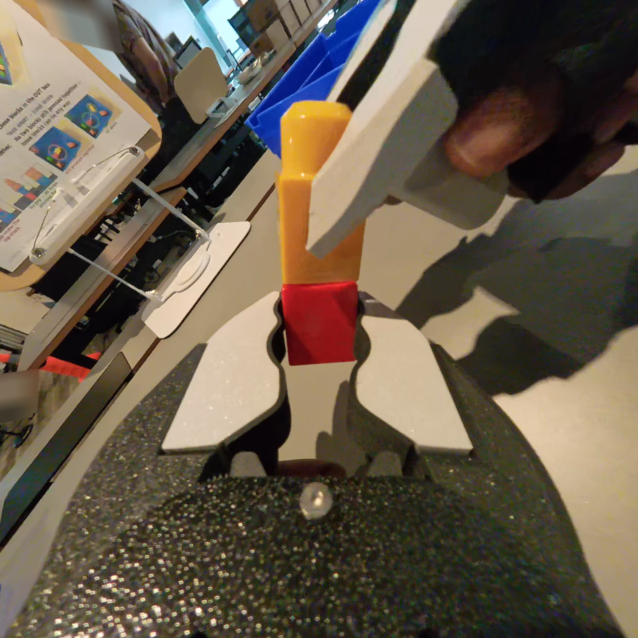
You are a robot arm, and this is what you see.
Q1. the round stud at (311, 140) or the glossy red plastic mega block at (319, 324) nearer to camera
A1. The round stud is nearer.

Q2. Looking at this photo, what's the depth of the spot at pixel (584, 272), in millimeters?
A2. That's 146 millimeters.

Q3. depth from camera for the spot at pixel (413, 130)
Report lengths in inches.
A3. I'd say 2.6 inches.

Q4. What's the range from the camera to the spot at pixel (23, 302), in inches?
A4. I'd estimate 193.4 inches.

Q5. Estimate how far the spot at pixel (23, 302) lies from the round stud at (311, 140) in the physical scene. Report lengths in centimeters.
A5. About 726.4 centimeters apart.

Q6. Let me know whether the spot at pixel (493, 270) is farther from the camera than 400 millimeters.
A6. no

